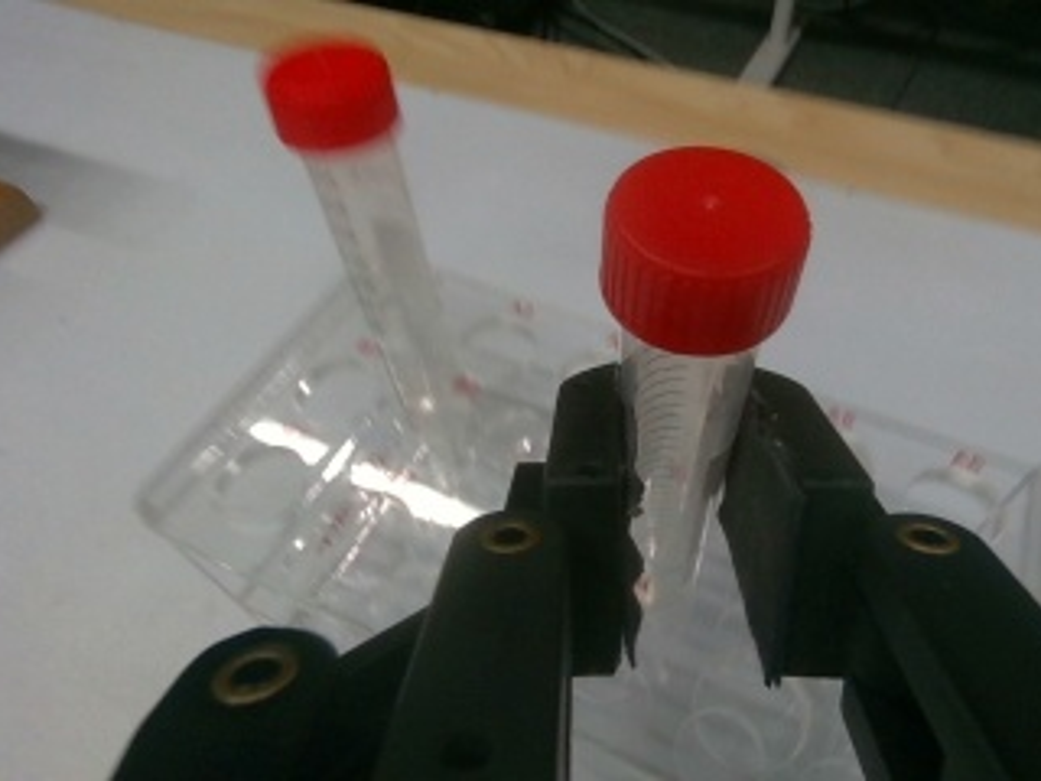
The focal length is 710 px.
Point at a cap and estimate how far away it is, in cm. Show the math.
Location: (326, 76)
Opposite edges: (271, 105), (392, 81)
Span in the image = sqrt((392 - 271)^2 + (105 - 81)^2) = 123 px
True span: about 2.0 cm
Depth = focal length * true span / span in the image = 710 * 2.0 / 123 = 11.5 cm
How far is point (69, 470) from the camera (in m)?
0.216
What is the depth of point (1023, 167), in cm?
33.8
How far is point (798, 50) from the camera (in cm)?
157.5
